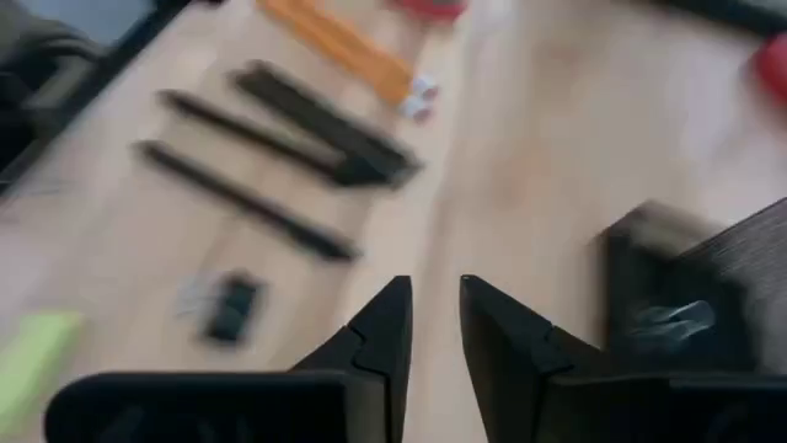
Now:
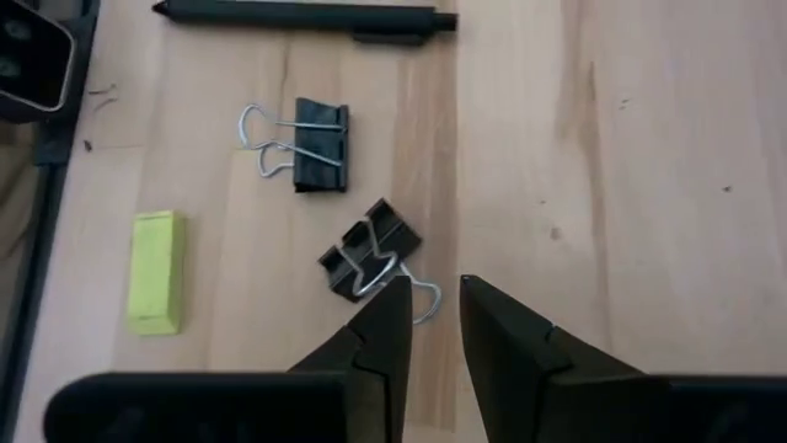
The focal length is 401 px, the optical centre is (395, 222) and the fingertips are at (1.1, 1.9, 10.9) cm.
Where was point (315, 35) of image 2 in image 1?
[261, 220]
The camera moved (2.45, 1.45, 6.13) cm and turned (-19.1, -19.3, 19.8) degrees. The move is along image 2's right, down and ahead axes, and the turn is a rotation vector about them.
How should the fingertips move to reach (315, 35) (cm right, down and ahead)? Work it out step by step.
Same point in image 1: (261, 220)
Lens distortion: small
With the camera's turn undone = (261, 220) rotated by (19.1, 19.3, -19.8) degrees = (381, 109)
Disparity in y = 109 − 35 = 74 px
Pixels from centre = 109 − 222 = -113 px
Depth = (focal length × move down − pixels from centre × move ahead) / disparity = (401 × 1.45 − (-113) × 6.13) / 74 = (581.45 − (-692.69)) / 74 = 1274.14 / 74 = 17.2 cm
Right of the camera = (x − centre x) × depth / focal length = (315 − 395) × 17.2 / 401 = -3.4 cm
Down from the camera = (y − centre y) × depth / focal length = (35 − 222) × 17.2 / 401 = -8.0 cm
Offset = (right, down, depth) − fingertips = (-3.4, -8.0, 17.2) − (1.1, 1.9, 10.9) = (-4.5, -9.9, 6.3) cm
Would closing now pinch that exact spot? no
